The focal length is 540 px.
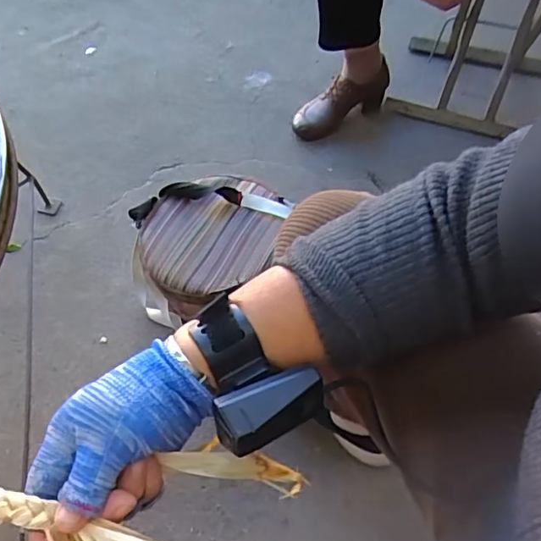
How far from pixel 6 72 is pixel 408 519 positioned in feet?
4.278

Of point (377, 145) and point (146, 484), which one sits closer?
point (146, 484)

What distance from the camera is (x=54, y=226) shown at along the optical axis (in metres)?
1.051

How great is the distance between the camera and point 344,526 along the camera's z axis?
74.1cm

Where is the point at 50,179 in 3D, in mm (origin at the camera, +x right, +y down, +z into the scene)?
(-463, -190, 1098)

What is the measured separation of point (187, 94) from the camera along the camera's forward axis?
1.248 metres

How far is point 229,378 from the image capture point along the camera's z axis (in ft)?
1.112

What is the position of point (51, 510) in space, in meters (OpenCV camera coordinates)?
(-0.125, 0.136, 0.288)

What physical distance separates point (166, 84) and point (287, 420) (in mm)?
1142

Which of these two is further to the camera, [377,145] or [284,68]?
[284,68]

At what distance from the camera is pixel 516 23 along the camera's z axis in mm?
1166

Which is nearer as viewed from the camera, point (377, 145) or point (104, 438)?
point (104, 438)

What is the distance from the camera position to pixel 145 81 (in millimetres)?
1314

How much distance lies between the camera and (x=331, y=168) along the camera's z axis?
1129 millimetres

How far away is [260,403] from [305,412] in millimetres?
33

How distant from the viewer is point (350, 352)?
35.9 centimetres

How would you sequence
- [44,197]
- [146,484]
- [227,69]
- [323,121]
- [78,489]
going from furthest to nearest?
1. [227,69]
2. [323,121]
3. [44,197]
4. [146,484]
5. [78,489]

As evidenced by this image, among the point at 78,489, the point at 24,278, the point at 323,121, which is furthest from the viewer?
the point at 323,121

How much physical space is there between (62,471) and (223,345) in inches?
4.77

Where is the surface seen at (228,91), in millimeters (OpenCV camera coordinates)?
(-104, -407, 1262)

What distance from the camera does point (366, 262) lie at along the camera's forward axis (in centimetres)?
34.5

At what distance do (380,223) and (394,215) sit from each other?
1.0 centimetres

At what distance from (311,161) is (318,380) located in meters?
0.847
